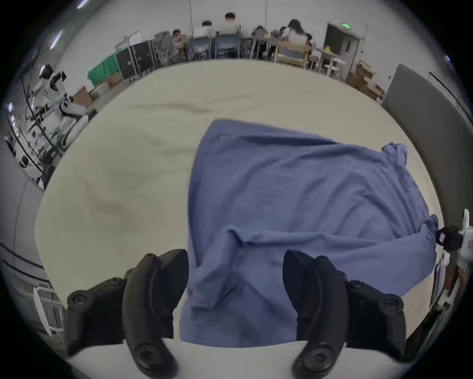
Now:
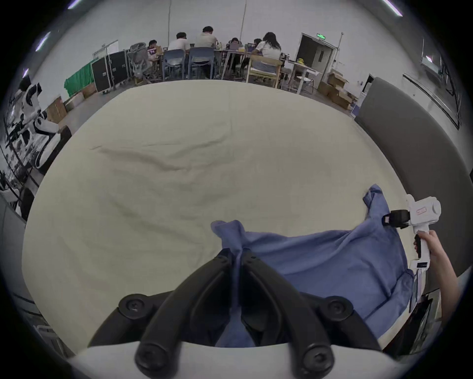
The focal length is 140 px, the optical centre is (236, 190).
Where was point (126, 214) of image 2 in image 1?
[159, 142]
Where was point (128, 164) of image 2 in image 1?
[164, 112]
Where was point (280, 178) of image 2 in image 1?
[307, 124]
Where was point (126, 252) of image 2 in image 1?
[153, 170]
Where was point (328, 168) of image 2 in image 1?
[352, 128]
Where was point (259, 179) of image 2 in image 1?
[287, 122]
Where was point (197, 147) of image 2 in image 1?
[230, 99]
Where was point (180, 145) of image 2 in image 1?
[214, 98]
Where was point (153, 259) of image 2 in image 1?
[178, 173]
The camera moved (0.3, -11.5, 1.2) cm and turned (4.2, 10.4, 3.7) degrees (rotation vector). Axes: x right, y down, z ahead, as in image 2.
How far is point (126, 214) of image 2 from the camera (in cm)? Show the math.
Match in image 1: (159, 142)
Lens distortion: too large to triangulate
Depth ≈ 21.2 cm
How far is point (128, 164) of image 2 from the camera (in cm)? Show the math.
Match in image 1: (164, 112)
Lens distortion: too large to triangulate
Depth ≈ 27.6 cm
